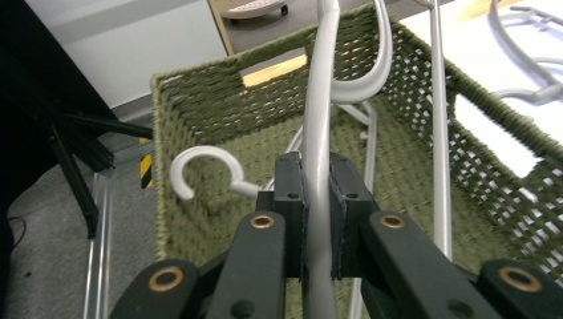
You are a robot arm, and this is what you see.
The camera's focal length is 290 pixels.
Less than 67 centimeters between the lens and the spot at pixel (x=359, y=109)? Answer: yes
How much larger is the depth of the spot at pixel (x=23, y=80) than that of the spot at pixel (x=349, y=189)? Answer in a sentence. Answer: Behind the spot at pixel (x=349, y=189), at a greater camera distance, sits the spot at pixel (x=23, y=80), by 80.6 centimeters.
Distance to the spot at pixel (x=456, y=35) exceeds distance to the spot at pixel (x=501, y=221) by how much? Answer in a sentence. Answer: Seen from the camera, the spot at pixel (x=456, y=35) lies further off than the spot at pixel (x=501, y=221) by about 20.2 centimeters.
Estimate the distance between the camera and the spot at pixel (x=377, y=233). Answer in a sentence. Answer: From the viewpoint of this photo, the spot at pixel (x=377, y=233) is 6.8 centimeters away.
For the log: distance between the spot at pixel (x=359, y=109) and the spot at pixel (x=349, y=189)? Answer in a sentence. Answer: Taking depth into account, the spot at pixel (x=359, y=109) and the spot at pixel (x=349, y=189) are 30.5 centimeters apart.
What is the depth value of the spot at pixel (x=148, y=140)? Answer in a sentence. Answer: In this image, the depth of the spot at pixel (x=148, y=140) is roughly 131.5 centimeters.
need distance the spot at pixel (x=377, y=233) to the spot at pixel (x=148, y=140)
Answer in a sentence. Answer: The spot at pixel (x=377, y=233) and the spot at pixel (x=148, y=140) are 140.3 centimeters apart.
